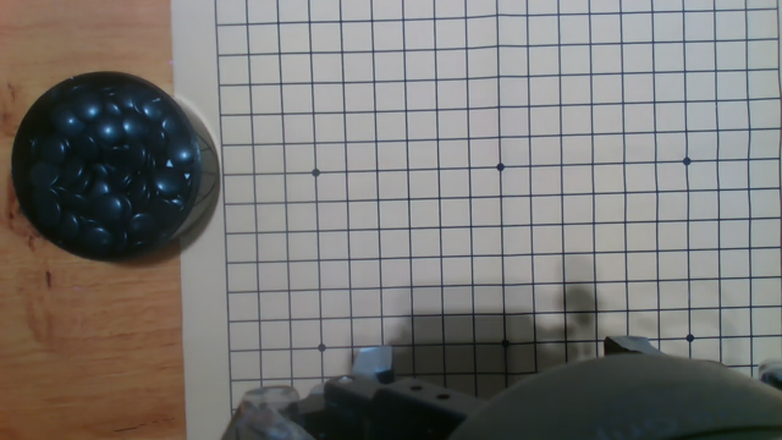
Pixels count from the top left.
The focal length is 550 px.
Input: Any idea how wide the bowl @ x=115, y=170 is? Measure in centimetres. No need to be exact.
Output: roughly 13 centimetres
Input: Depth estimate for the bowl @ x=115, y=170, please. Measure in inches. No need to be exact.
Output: Looks like 15 inches.
